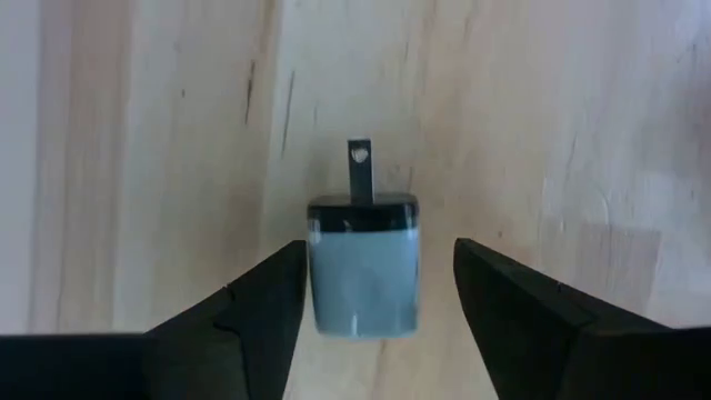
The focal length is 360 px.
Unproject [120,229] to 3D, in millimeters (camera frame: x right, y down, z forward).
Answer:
(-74, 10, 114)

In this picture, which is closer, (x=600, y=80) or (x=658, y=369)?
(x=658, y=369)

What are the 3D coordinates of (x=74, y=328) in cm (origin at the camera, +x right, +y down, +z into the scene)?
(-9.0, 4.3, 11.6)

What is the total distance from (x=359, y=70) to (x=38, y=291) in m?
0.124

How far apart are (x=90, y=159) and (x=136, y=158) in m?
0.014

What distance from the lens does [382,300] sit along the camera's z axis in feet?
0.290

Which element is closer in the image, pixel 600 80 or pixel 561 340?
pixel 561 340

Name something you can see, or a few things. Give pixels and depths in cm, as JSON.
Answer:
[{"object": "metal prong", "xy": [361, 176], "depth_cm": 9.5}]

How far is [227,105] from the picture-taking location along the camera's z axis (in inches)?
4.40

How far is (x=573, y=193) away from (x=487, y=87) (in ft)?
0.149

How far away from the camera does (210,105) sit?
4.39 inches

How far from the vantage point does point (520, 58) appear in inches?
4.49

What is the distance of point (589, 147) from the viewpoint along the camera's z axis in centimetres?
11.7

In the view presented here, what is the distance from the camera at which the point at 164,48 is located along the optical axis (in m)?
0.109

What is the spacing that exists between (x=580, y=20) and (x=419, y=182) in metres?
0.073

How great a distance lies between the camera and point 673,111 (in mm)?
117

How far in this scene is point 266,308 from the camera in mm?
68
